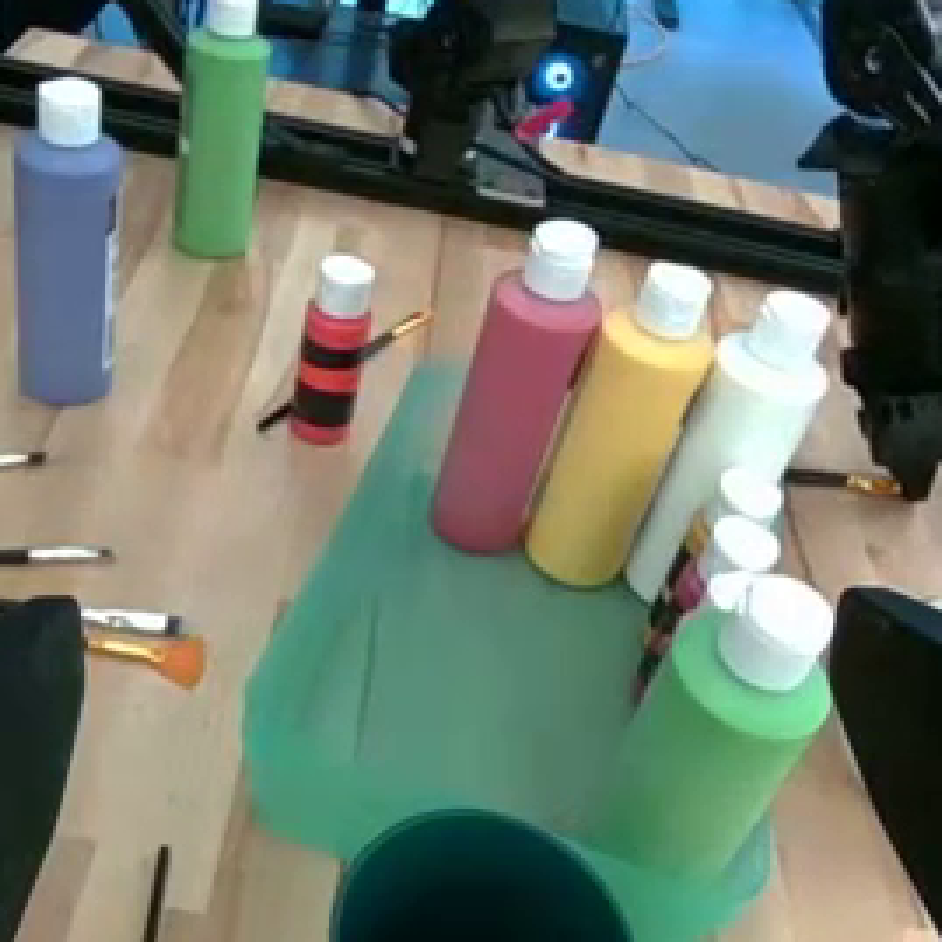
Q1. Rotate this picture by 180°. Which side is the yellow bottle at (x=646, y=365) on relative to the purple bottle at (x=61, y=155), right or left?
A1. left

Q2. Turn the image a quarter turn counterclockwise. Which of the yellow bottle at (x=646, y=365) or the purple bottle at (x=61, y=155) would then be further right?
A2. the yellow bottle

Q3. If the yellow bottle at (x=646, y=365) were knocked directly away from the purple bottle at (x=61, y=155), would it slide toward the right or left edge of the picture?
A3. right

